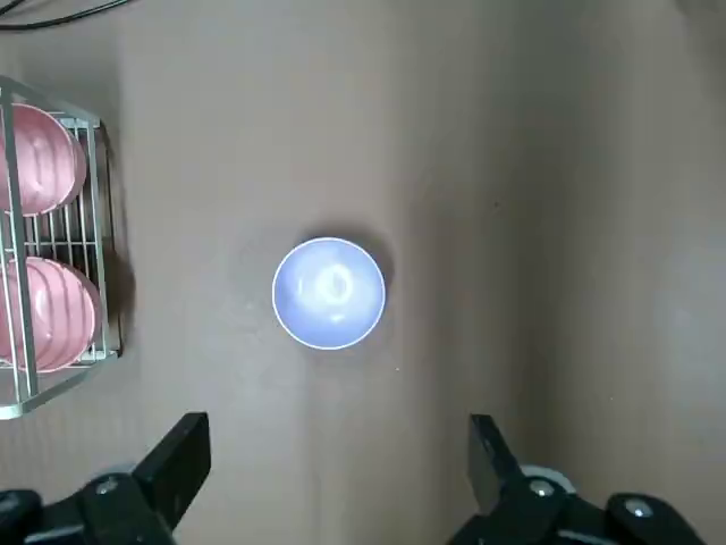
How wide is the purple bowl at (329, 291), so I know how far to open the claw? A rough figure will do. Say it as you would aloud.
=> Five inches
